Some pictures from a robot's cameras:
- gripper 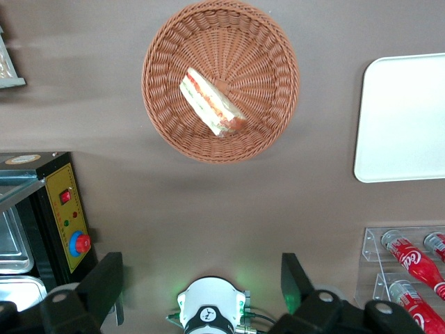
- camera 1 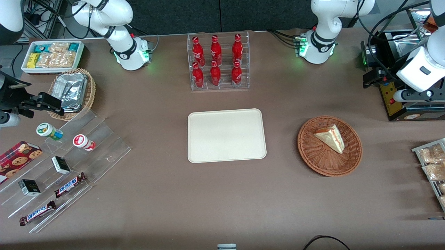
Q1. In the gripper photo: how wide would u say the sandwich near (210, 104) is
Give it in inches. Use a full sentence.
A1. The sandwich near (210, 104) has a width of 2.3 inches.

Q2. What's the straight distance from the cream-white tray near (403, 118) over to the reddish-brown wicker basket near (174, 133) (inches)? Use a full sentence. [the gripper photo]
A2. The 3D distance between the cream-white tray near (403, 118) and the reddish-brown wicker basket near (174, 133) comes to 19.1 inches.

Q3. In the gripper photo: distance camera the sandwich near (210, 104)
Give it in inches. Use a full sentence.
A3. From where the picture was taken, the sandwich near (210, 104) is about 18.7 inches away.

